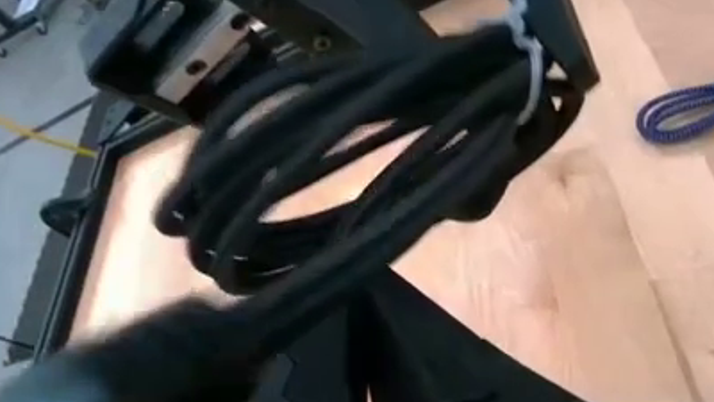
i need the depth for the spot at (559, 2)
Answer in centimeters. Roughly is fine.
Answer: It's 11 centimeters away.
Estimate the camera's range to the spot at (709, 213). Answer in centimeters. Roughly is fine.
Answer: It's 31 centimeters away.
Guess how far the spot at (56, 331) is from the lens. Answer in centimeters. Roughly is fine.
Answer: Roughly 53 centimeters from the viewpoint.
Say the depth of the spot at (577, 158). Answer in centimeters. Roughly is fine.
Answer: Roughly 37 centimeters from the viewpoint.
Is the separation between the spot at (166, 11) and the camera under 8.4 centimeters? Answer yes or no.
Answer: No.
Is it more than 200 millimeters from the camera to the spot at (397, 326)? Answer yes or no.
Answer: No.
